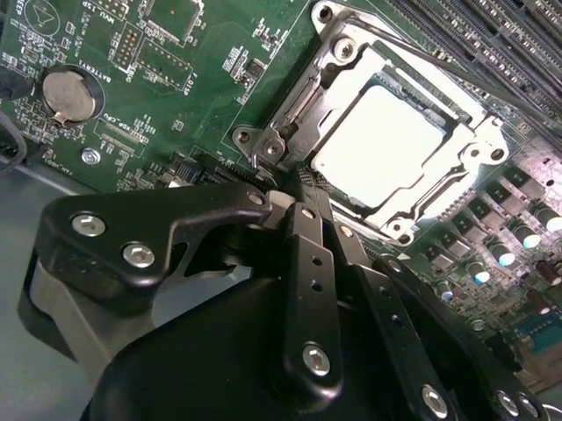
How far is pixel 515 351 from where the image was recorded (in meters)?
0.204

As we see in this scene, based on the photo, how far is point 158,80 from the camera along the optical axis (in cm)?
13.7

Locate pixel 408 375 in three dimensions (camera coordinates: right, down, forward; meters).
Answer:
(0.025, 0.033, 0.068)

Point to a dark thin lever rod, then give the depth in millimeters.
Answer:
(439, 64), 129 millimeters

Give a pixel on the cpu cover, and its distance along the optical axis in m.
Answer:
(470, 161), 0.146 m

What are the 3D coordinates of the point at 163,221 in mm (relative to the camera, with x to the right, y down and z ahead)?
(-27, 3, 83)

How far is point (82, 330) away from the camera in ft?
0.209

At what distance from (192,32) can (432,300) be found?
0.408ft

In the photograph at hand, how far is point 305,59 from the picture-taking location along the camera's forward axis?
13.1 cm

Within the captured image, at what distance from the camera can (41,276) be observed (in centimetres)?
7.0

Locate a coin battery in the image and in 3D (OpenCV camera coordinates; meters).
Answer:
(69,96), at (-0.082, -0.044, 0.135)

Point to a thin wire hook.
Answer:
(253, 166)

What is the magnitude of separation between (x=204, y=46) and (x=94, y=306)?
10.2cm

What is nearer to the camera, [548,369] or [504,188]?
[504,188]

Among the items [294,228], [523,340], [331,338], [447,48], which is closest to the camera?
[331,338]

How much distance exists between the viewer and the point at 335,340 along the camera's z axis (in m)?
0.069

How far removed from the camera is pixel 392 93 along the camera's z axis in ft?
0.427

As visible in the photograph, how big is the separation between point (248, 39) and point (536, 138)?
0.126 m

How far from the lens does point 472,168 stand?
0.486 feet

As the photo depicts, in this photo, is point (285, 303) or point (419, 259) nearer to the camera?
point (285, 303)
